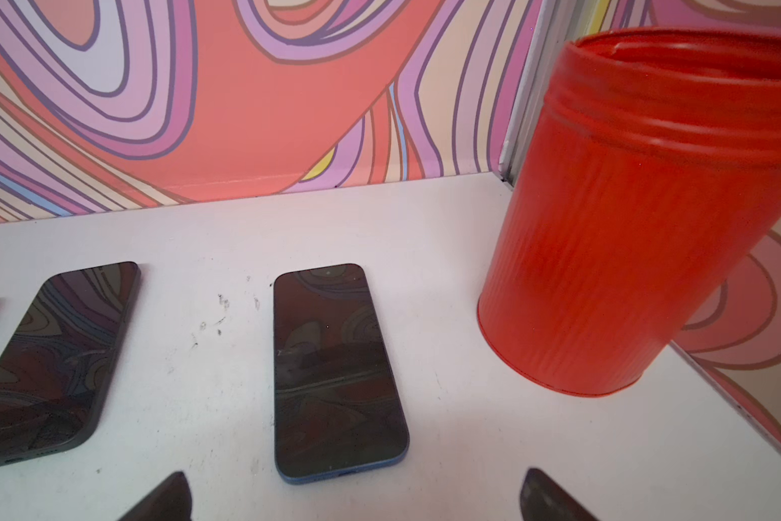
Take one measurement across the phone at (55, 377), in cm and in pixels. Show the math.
True size ≈ 15.0 cm
Edges: (5, 463), (123, 262)
Size in the image = sqrt((123 - 5)^2 + (463 - 262)^2) = 233 px
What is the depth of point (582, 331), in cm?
17.5
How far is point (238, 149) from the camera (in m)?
0.383
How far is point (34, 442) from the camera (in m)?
0.182
